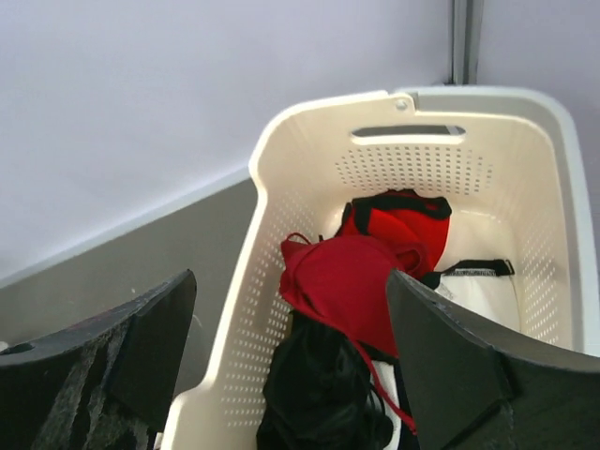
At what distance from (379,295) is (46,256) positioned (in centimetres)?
68.1

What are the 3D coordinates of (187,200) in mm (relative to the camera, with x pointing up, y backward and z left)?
(49, -641, 197)

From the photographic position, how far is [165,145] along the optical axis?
562 millimetres

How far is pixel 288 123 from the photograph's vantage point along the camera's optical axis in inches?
14.48

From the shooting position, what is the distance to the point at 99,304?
61.2 cm

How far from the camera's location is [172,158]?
58.6 cm

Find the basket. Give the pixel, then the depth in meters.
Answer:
(273, 169), 0.375 meters

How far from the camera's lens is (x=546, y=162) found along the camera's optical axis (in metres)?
0.294

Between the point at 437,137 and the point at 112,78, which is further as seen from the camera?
the point at 112,78

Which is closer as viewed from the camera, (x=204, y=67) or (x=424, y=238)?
(x=424, y=238)

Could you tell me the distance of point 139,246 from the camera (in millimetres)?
635

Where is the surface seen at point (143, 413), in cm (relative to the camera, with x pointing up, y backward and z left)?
(-5.1, -9.9, 4.3)

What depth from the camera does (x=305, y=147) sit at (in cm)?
39.5

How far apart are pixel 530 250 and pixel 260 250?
0.863 ft

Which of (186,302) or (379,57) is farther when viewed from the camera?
(379,57)

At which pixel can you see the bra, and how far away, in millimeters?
[342,282], 331 millimeters

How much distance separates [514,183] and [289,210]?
230 mm

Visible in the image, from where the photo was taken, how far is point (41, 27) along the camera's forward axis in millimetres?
391

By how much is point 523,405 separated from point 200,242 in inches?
22.28
